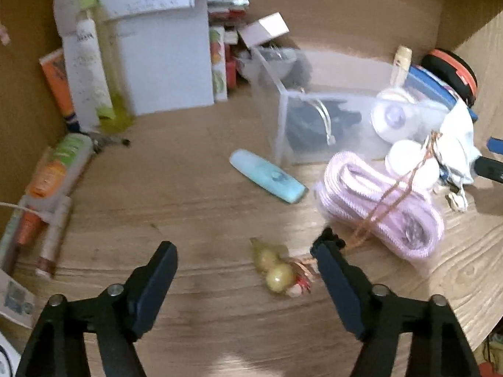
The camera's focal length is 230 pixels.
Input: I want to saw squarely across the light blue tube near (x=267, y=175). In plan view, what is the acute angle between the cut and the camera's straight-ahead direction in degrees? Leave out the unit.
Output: 41
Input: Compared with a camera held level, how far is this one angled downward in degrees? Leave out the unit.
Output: 47
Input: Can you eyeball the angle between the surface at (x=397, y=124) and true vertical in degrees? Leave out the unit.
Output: 5
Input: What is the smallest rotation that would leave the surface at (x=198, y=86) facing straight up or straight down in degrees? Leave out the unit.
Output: 88
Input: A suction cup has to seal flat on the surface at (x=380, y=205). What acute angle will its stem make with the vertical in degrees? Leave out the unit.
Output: 13
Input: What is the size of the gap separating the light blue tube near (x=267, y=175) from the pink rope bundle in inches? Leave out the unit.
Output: 0.4
